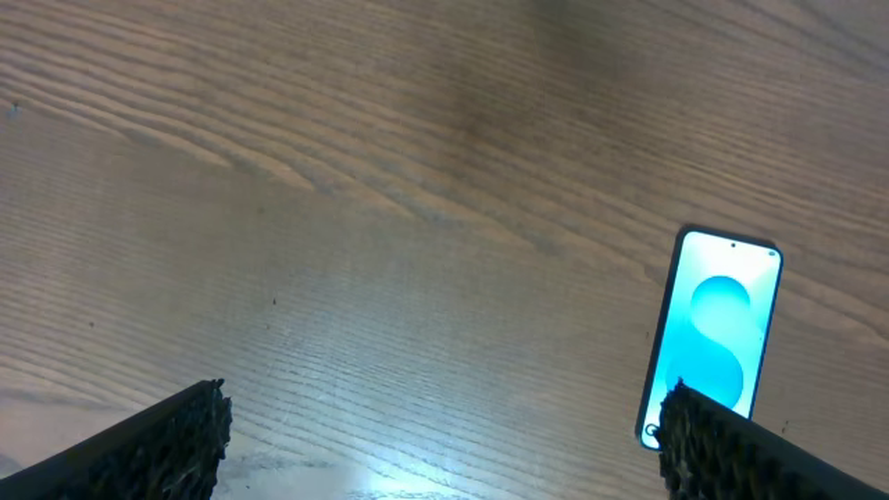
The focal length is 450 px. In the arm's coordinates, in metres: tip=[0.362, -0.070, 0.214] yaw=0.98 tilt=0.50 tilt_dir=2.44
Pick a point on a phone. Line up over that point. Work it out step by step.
Phone: pixel (720, 292)
Where the gripper would land: (426, 313)
Gap right in the image ≈ 0.206 m
Gap up in the image ≈ 0.018 m
Image right, in the arm's axes = (cos(yaw), sin(yaw)) = (cos(0.98), sin(0.98)) = (0.557, 0.830)
Image up, in the arm's axes = (-sin(yaw), cos(yaw)) = (-0.830, 0.557)
Move = gap right * image right + gap up * image up = 0.206 * (0.557, 0.830) + 0.018 * (-0.830, 0.557) = (0.100, 0.181) m
New position = tip + move = (0.362, -0.070) + (0.100, 0.181) = (0.462, 0.111) m
Distance to move = sqrt(0.100^2 + 0.181^2) = 0.207 m
Lined up already (within 0.02 m)? 0.207 >= 0.02, so no
